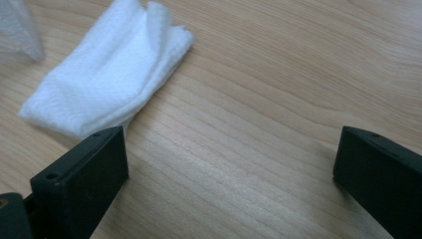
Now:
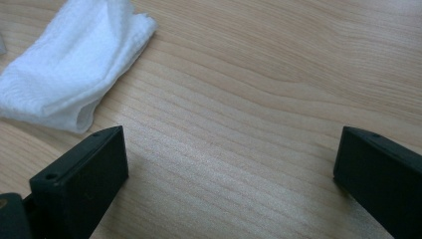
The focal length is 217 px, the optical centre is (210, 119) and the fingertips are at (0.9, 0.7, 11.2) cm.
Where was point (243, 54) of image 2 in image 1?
[283, 75]
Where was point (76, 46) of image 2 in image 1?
[113, 57]
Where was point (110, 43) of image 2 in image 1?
[147, 56]
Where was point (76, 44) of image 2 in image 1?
[113, 55]
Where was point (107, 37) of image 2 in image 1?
[145, 49]
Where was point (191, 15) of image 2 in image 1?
[229, 29]
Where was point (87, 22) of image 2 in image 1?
[125, 33]
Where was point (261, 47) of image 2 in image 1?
[302, 68]
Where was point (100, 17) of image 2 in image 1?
[137, 27]
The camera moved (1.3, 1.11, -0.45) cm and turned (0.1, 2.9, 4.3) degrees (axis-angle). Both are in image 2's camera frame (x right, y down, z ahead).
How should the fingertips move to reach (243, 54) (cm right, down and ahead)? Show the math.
In image 1: (283, 75)
Lens distortion: small
Corrected for the turn = (283, 75) rotated by (-0.1, -2.9, -4.3) degrees = (268, 71)
Shift in x = 268 − 243 = 25 px
Pixels from centre = 268 − 210 = 58 px
Depth = (focal length × move right − pixels from centre × move ahead) ÷ shift = (217 × 1.3 − 58 × (-0.45)) ÷ 25 = (282.1 − (-26.1)) ÷ 25 = 308.2 ÷ 25 = 12.3 cm
Right of the camera = (x − centre x) × depth ÷ focal length = (243 − 210) × 12.3 ÷ 217 = 1.9 cm
Down from the camera = (y − centre y) × depth ÷ focal length = (54 − 119) × 12.3 ÷ 217 = -3.7 cm
From the fingertips = (right, down, depth) − fingertips = (1.9, -3.7, 12.3) − (0.9, 0.7, 11.2) = (1.0, -4.4, 1.1) cm
Between the fingers? no
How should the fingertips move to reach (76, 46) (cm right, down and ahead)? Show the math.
In image 1: (113, 57)
Lens distortion: small
Corrected for the turn = (113, 57) rotated by (-0.1, -2.9, -4.3) degrees = (95, 64)
Shift in x = 95 − 76 = 19 px
Pixels from centre = 95 − 210 = -115 px
Depth = (focal length × move right − pixels from centre × move ahead) ÷ shift = (217 × 1.3 − (-115) × (-0.45)) ÷ 19 = (282.1 − 51.75) ÷ 19 = 230.35 ÷ 19 = 12.1 cm
Right of the camera = (x − centre x) × depth ÷ focal length = (76 − 210) × 12.1 ÷ 217 = -7.5 cm
Down from the camera = (y − centre y) × depth ÷ focal length = (46 − 119) × 12.1 ÷ 217 = -4.1 cm
From the fingertips = (right, down, depth) − fingertips = (-7.5, -4.1, 12.1) − (0.9, 0.7, 11.2) = (-8.4, -4.8, 0.9) cm
Between the fingers? no
